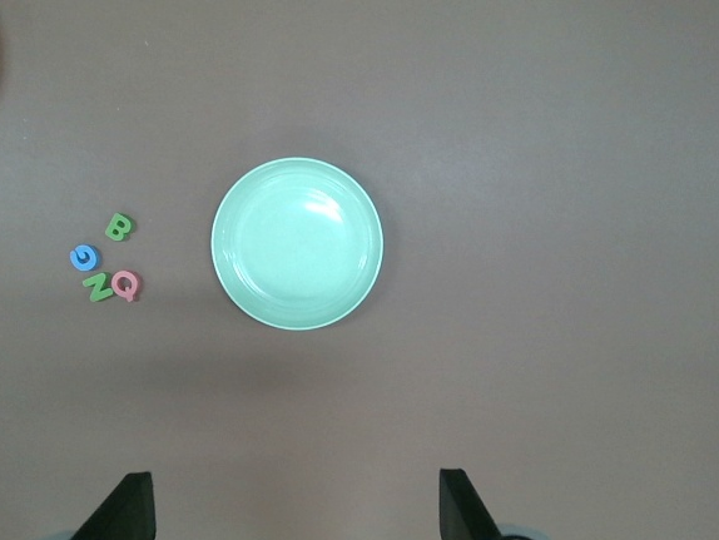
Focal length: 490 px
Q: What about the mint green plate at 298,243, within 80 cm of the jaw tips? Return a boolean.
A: True
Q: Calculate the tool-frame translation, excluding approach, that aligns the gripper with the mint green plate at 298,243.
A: Left 2.1 cm, up 8.1 cm
